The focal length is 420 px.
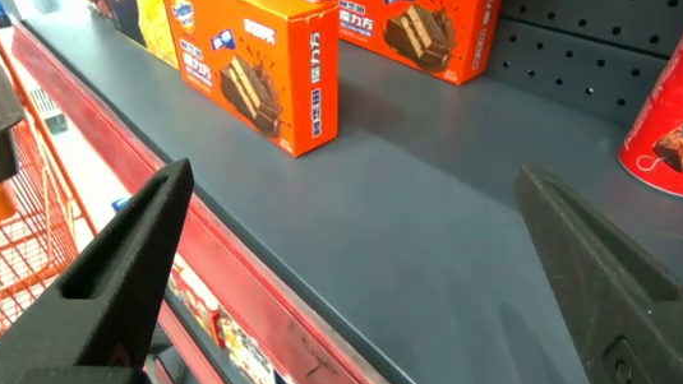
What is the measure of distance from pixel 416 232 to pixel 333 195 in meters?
0.063

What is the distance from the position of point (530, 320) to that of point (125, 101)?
1.249 ft

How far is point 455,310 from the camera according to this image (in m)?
0.234

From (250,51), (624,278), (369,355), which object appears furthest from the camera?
(250,51)

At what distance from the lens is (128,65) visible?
44.6cm

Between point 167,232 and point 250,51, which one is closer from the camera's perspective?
point 167,232

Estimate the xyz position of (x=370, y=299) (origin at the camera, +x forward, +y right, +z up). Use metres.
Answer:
(0.238, 0.016, -0.061)

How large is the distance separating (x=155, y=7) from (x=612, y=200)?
46.3 cm

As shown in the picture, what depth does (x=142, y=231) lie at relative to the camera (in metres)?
0.092

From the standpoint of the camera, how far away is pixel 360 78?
413 mm

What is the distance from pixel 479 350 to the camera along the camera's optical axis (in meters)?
0.217

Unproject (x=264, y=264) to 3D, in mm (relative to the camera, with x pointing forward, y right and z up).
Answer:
(261, -48, -46)

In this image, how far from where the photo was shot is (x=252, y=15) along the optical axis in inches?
11.53

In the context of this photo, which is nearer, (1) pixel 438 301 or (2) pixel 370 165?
(1) pixel 438 301

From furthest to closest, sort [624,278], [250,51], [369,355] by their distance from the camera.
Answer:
[250,51]
[369,355]
[624,278]

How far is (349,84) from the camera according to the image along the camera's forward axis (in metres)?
0.403

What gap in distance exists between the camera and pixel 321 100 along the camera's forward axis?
31.8cm

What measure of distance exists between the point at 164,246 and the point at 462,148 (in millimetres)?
281

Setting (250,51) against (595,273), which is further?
(250,51)

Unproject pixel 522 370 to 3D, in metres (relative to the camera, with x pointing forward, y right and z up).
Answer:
(0.210, 0.089, -0.088)

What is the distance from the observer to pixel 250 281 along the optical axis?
0.271 m

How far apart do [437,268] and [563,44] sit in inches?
10.60

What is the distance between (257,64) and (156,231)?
243mm
